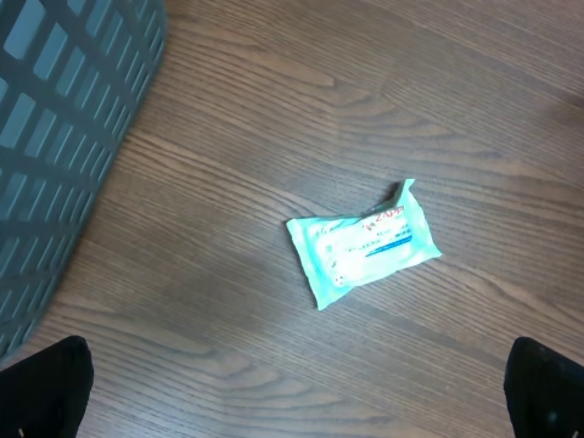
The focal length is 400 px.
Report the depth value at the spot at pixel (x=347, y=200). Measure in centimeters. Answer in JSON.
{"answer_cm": 38.2}
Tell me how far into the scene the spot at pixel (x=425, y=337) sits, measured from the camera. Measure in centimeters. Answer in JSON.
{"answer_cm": 38.2}
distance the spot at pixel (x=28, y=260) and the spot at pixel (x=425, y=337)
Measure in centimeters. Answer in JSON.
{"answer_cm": 34.0}
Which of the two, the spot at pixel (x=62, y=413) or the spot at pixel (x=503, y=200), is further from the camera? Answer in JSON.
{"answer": "spot at pixel (x=503, y=200)"}
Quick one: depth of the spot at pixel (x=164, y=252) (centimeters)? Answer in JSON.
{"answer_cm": 36.4}
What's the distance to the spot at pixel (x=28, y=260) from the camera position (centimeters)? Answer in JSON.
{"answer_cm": 26.5}
